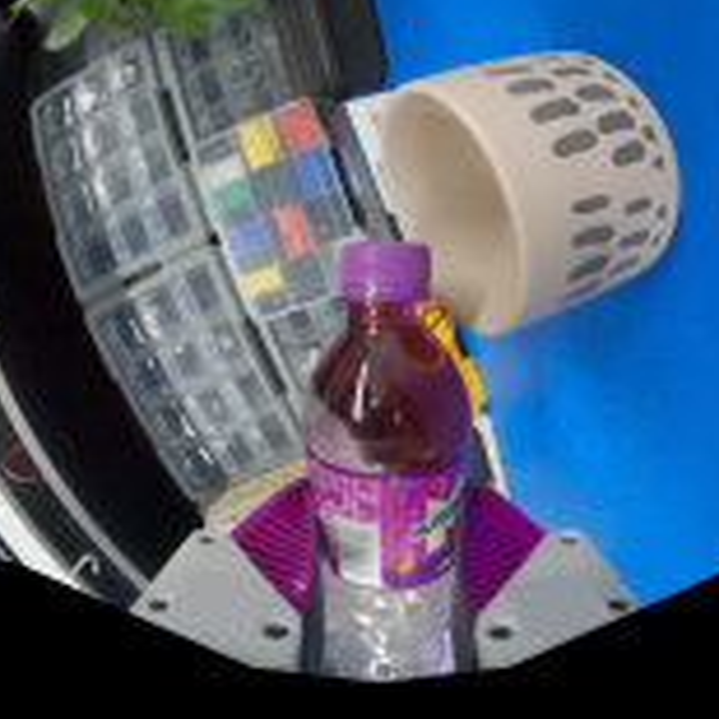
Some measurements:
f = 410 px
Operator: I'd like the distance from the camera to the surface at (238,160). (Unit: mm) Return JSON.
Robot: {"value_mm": 342}
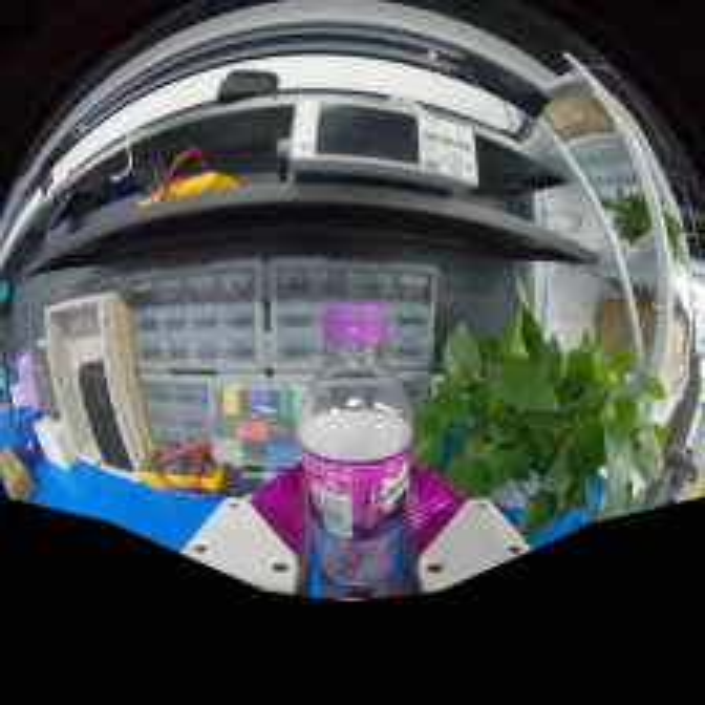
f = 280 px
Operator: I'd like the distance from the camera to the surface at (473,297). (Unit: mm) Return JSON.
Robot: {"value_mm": 635}
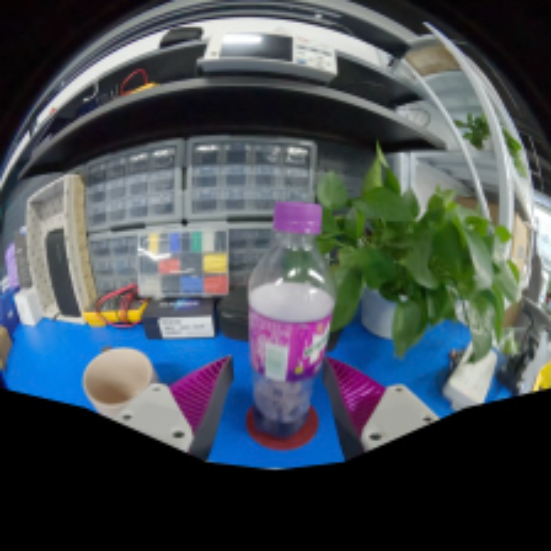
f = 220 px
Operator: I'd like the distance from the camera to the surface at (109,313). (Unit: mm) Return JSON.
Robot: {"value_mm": 343}
